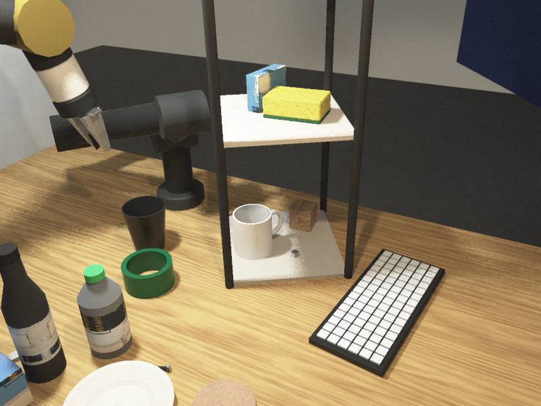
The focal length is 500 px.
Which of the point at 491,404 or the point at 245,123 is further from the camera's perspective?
the point at 245,123

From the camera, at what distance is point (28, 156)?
1496mm

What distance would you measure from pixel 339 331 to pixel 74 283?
52.3 cm

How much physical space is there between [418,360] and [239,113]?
528 mm

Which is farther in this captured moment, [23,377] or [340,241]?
[340,241]

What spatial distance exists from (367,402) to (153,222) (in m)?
0.533

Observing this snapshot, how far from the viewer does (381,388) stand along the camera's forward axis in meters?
0.745

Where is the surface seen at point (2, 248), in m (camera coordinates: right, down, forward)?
(-0.364, 0.062, 0.676)

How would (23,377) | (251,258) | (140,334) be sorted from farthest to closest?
1. (251,258)
2. (140,334)
3. (23,377)

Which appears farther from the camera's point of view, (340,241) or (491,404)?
(340,241)

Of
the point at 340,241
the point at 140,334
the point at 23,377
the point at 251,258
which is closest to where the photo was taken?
the point at 23,377

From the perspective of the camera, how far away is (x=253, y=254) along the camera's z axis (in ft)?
3.301

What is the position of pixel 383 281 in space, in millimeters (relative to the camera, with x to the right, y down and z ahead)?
(213, 147, 939)

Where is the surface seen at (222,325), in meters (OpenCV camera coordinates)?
(-0.084, 0.212, 0.867)

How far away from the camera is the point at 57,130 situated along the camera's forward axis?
3.826 ft

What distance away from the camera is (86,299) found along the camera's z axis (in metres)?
0.754

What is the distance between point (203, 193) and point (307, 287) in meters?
0.416

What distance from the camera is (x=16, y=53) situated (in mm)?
1389

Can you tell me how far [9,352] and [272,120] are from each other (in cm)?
59.0

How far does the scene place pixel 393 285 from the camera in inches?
36.55

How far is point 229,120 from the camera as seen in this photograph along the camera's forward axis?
898 mm

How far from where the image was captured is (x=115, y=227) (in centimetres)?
114.5

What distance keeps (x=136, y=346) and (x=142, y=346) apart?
1.0cm
